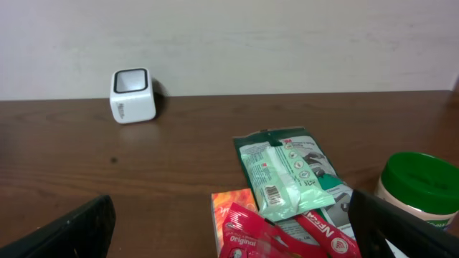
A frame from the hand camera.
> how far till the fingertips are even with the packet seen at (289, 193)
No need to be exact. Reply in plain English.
Only counting the approach direction, the packet seen at (289, 193) is forward of the fingertip plane by 5 inches.
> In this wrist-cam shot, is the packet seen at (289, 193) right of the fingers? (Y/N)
Y
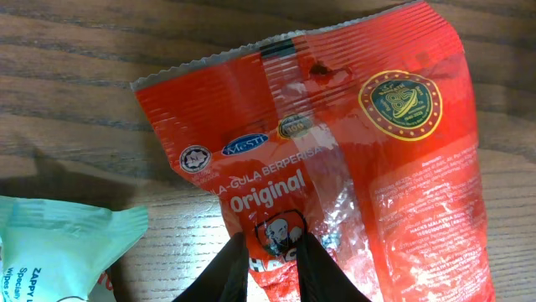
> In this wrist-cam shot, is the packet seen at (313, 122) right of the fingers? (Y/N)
Y
